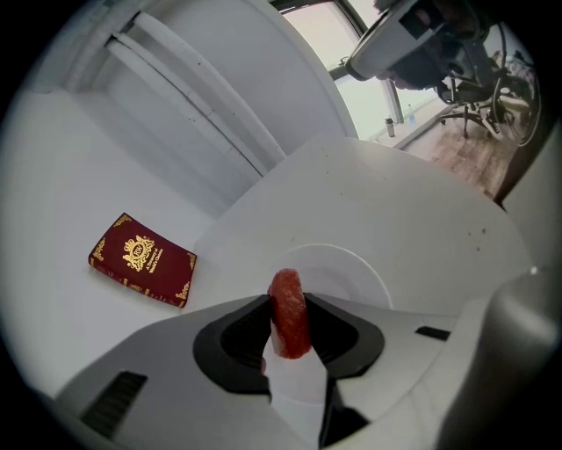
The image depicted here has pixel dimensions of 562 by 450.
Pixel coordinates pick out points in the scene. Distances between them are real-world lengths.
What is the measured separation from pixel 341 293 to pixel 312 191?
163 millimetres

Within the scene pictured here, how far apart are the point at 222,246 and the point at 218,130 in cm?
59.7

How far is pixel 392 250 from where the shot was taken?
10.1cm

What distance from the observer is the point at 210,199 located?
29.53 inches

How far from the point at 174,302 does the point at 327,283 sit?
1.260ft

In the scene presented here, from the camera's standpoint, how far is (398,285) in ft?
0.274

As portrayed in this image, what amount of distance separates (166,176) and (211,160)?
34.5cm

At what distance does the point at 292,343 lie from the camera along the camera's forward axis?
71 mm

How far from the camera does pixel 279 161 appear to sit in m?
0.708

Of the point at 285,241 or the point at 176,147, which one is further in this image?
the point at 176,147

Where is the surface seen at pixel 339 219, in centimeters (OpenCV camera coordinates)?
(6.8, -0.8, 15.6)

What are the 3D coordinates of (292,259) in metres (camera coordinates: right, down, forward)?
(0.011, 0.041, 0.157)

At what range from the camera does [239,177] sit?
918 millimetres

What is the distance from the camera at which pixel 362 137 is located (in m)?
1.075

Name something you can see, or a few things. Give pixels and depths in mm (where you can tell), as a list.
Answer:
- small white plate (356, 263): 110 mm
- white table (422, 220)

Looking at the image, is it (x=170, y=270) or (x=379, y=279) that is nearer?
(x=379, y=279)

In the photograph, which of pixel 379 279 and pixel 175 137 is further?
pixel 175 137

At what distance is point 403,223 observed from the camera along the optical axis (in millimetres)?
104
